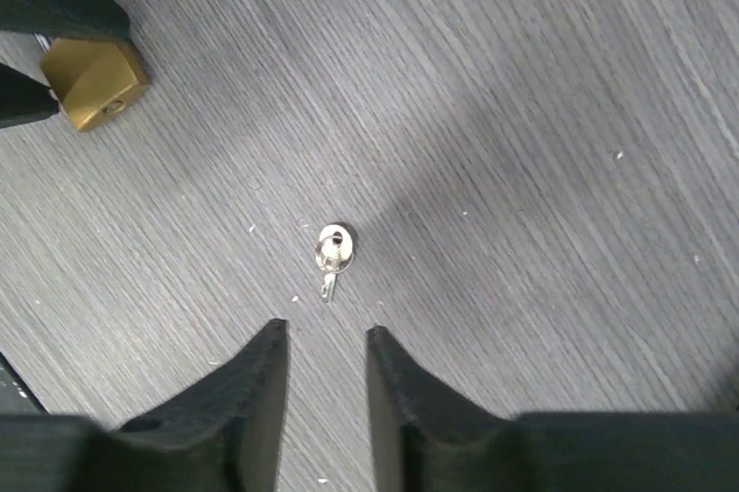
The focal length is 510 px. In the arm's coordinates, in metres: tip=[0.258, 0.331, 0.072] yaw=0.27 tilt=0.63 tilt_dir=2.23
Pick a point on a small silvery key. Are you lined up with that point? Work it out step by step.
Small silvery key: at (335, 247)
Spot straight below the gripper: (367, 276)
Error right in the picture ≈ -0.013 m
Error up in the picture ≈ 0.011 m
Picture right, in the arm's axes = (cos(yaw), sin(yaw)) = (cos(0.27), sin(0.27)) = (0.964, 0.267)
Picture up, in the arm's axes = (-sin(yaw), cos(yaw)) = (-0.267, 0.964)
Move = error right · picture right + error up · picture up = -0.013 · (0.964, 0.267) + 0.011 · (-0.267, 0.964) = (-0.015, 0.007) m
Target = tip + move = (0.258, 0.331) + (-0.015, 0.007) = (0.243, 0.338) m
Distance to move = √((-0.015)² + 0.007²) = 0.017 m
Lined up (within 0.02 m)? 0.017 < 0.02, so yes
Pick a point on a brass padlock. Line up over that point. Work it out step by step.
Brass padlock: at (94, 72)
Spot straight below the gripper: (367, 276)
Error right in the picture ≈ -0.105 m
Error up in the picture ≈ 0.076 m
Picture right, in the arm's axes = (cos(yaw), sin(yaw)) = (cos(0.27), sin(0.27)) = (0.964, 0.267)
Picture up, in the arm's axes = (-sin(yaw), cos(yaw)) = (-0.267, 0.964)
Move = error right · picture right + error up · picture up = -0.105 · (0.964, 0.267) + 0.076 · (-0.267, 0.964) = (-0.122, 0.045) m
Target = tip + move = (0.258, 0.331) + (-0.122, 0.045) = (0.136, 0.376) m
Distance to move = √((-0.122)² + 0.045²) = 0.130 m
Already lined up (within 0.02 m)? 0.130 ≥ 0.02, so no
